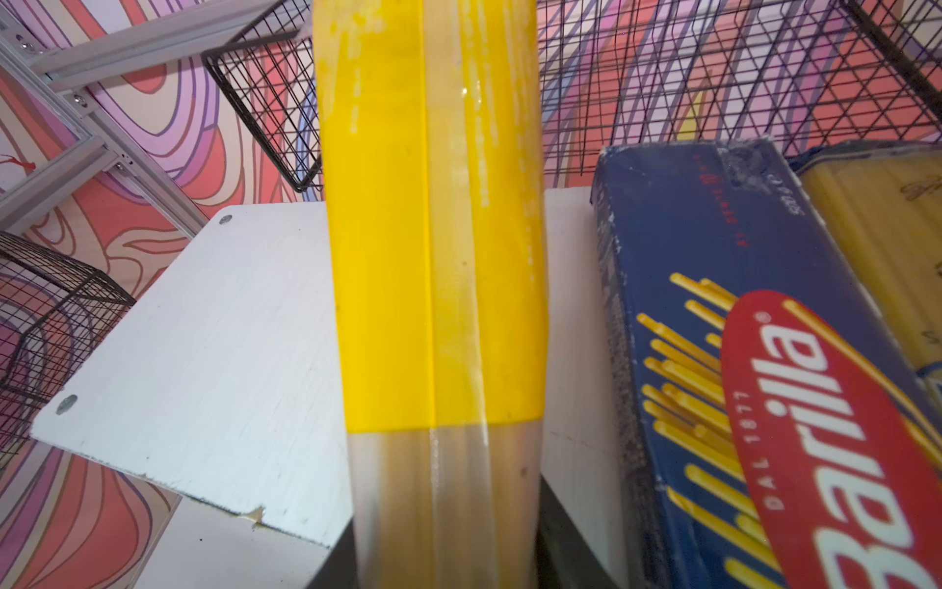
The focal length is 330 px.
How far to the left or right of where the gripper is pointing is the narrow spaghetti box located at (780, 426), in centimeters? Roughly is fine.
right by 8

